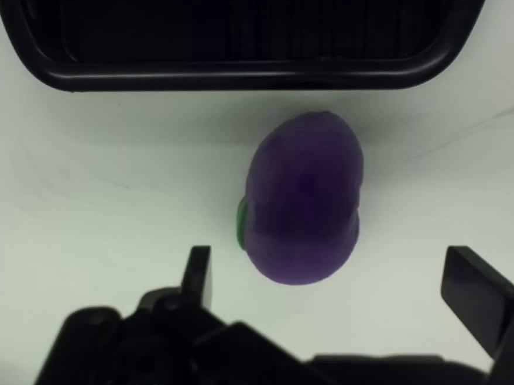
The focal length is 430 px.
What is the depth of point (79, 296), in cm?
27.8
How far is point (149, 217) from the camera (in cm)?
26.4
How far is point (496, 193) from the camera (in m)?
0.238
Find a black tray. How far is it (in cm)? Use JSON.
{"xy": [99, 43], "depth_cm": 24.8}
